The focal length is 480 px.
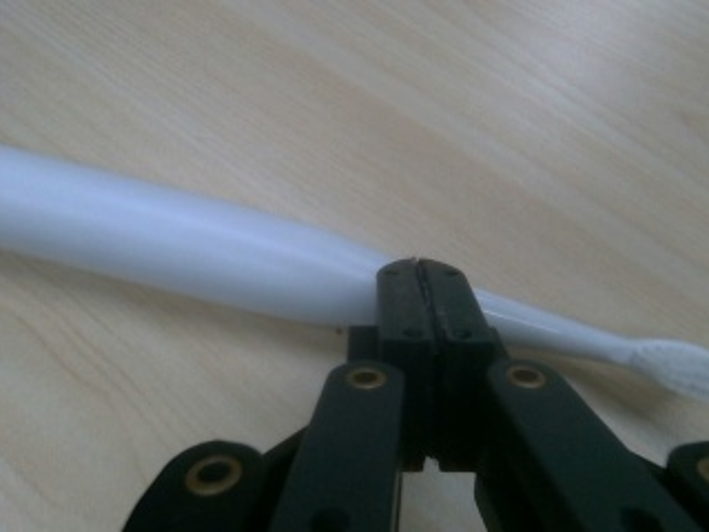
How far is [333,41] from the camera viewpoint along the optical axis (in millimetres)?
170

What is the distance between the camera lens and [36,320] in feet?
0.42

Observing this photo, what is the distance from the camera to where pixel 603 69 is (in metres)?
0.17

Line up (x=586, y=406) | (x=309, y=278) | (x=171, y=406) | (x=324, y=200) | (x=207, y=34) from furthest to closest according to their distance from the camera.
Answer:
(x=207, y=34), (x=324, y=200), (x=171, y=406), (x=309, y=278), (x=586, y=406)

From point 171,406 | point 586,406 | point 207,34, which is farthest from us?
point 207,34

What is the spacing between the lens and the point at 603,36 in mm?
177

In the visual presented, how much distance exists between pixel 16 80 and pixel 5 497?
0.408ft

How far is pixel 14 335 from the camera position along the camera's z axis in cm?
12.5

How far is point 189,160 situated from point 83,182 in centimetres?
4.2

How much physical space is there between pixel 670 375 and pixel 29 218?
0.522ft

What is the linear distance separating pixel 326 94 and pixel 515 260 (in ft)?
0.27

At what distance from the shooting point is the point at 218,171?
14.7cm

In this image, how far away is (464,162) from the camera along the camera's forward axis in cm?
15.2

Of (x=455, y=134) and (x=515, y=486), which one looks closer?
(x=515, y=486)

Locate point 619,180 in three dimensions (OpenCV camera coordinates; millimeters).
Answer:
(86, -28, 152)

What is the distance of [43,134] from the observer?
0.15 metres

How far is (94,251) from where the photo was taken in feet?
0.40

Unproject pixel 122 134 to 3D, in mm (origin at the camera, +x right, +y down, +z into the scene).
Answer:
(-71, -41, 151)

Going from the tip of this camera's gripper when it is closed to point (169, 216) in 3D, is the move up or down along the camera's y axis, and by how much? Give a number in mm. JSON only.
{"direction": "up", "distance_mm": 19}

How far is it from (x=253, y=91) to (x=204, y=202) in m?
0.06

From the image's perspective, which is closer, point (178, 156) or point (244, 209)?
point (244, 209)

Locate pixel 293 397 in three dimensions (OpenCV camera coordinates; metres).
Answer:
(-0.015, 0.033, 0.122)

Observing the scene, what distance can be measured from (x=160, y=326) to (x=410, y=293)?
0.07 m

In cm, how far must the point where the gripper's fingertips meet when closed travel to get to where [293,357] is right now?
3.6

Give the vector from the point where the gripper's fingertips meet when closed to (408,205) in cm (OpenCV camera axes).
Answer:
(0.4, -2.5, 3.3)

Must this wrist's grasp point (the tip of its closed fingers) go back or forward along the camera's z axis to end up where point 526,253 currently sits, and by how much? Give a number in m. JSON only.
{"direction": "forward", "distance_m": 0.029}

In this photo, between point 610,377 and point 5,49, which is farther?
point 5,49
